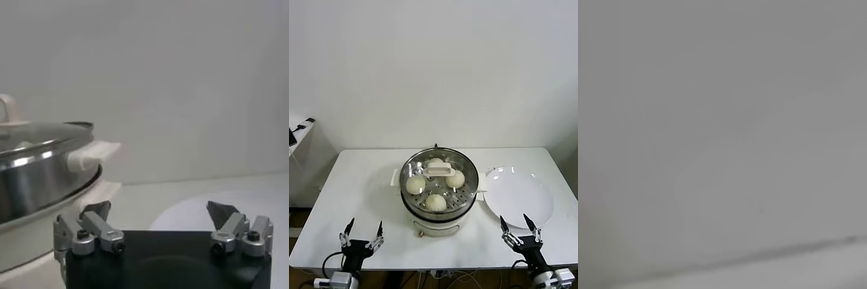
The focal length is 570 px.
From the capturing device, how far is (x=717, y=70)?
0.709 metres

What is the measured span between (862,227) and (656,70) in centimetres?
32.4

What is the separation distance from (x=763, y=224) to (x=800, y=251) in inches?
2.34

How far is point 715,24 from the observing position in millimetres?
699

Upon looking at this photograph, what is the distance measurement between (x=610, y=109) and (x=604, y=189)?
0.103 metres

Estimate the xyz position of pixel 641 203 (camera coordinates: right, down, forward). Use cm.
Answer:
(-10.2, 7.7, 75.8)

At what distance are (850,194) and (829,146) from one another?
69 millimetres

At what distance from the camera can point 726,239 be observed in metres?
0.750

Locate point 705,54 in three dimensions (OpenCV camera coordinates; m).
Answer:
(-0.017, -0.106, 0.709)

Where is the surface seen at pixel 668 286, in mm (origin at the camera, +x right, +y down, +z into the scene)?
(-66, 180, 726)

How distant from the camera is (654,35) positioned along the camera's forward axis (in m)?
0.714

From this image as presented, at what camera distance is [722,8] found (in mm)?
694

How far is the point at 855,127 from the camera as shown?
0.695 m

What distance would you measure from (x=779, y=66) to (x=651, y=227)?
26.7cm

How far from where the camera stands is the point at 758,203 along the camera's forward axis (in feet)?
2.407

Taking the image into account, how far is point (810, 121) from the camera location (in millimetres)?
703

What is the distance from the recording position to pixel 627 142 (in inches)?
29.34
